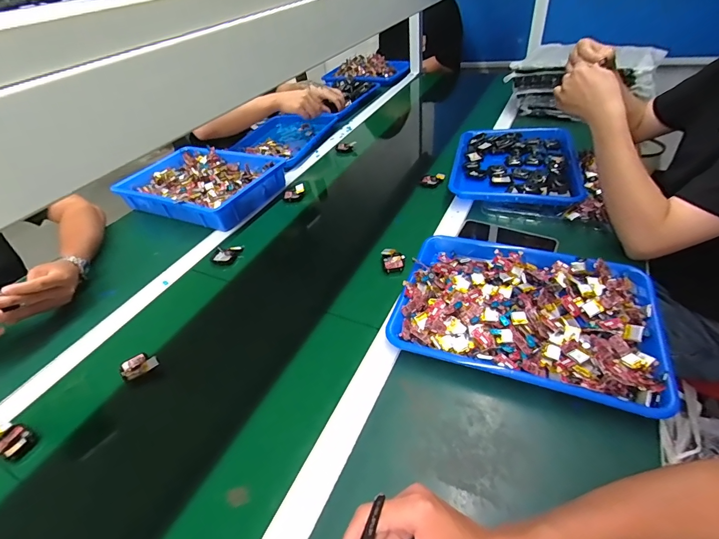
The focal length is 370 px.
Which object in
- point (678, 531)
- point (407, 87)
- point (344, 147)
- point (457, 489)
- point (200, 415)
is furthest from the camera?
point (407, 87)

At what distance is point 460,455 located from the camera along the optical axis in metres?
0.402

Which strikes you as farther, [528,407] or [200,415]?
[200,415]

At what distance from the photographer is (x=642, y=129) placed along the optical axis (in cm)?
89.4

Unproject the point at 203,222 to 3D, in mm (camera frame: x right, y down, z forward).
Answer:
(-331, -99, 776)

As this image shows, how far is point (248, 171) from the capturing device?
0.906 m

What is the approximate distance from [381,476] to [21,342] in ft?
2.203

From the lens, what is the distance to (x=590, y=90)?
57.5 cm

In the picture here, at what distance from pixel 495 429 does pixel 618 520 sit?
0.425 ft

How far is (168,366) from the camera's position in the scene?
35.12 inches

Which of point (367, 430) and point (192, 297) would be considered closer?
point (367, 430)

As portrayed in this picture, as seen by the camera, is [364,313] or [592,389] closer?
[592,389]

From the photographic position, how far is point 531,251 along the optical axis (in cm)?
58.7

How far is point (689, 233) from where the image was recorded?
551 millimetres

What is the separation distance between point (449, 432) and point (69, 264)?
0.688 meters

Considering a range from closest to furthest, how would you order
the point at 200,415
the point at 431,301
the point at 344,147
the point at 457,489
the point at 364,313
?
1. the point at 457,489
2. the point at 431,301
3. the point at 364,313
4. the point at 200,415
5. the point at 344,147

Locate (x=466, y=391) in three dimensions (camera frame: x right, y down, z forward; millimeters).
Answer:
(132, 150, 451)

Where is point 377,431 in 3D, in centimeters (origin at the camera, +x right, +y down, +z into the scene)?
(2.1, 18.9, 42.8)

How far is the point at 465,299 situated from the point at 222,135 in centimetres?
85.2

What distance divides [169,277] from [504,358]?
58.5cm

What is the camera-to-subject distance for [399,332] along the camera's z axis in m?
0.512

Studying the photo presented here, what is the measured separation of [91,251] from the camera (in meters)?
0.731

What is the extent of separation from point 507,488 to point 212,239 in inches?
25.72
